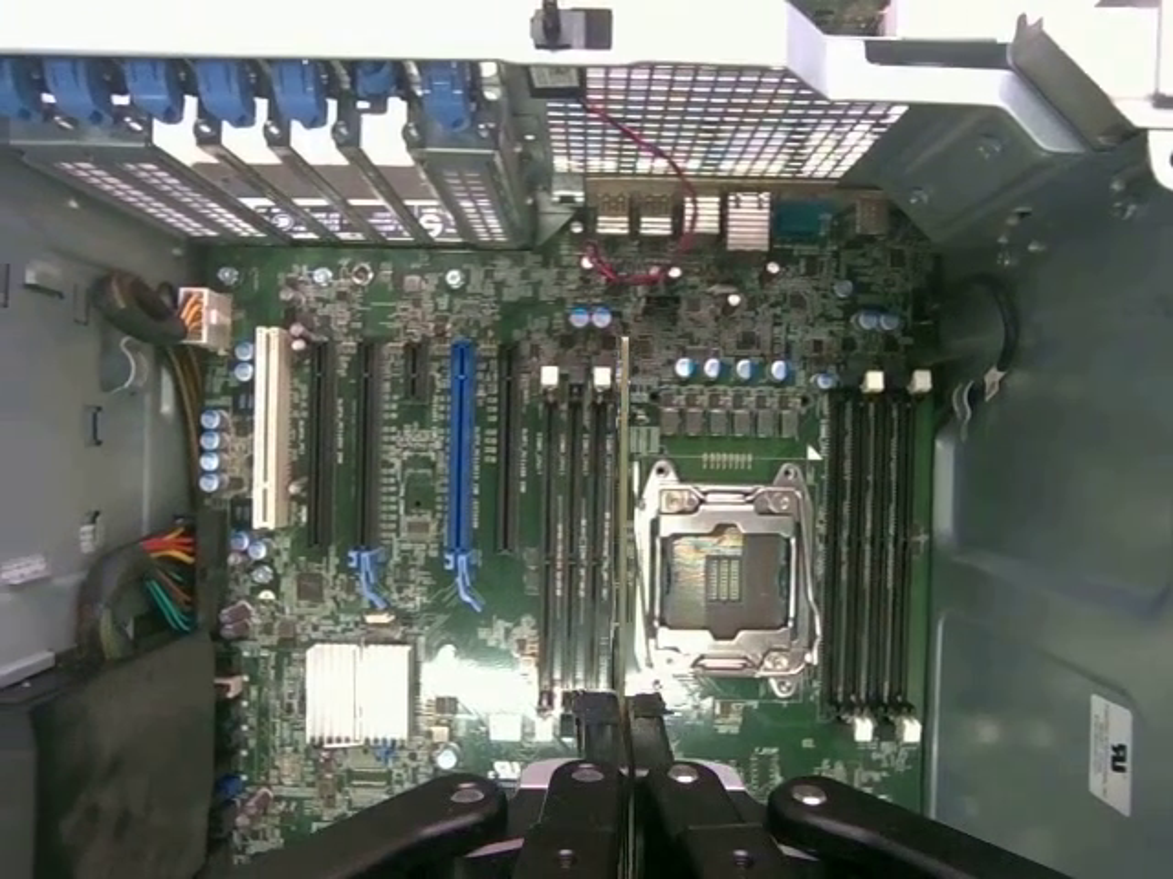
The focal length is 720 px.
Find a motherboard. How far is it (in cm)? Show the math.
Pixel: (515, 480)
Edge pixels: (231, 552), (929, 513)
Apparent span = √((929 − 231)² + (552 − 513)²) = 699 px
Physical span ≈ 30.8 cm
Depth = focal length × physical span ÷ apparent span = 720 × 30.8 ÷ 699 = 31.7 cm
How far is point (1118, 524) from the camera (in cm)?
20.8
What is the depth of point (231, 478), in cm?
31.8
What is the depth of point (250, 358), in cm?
31.3
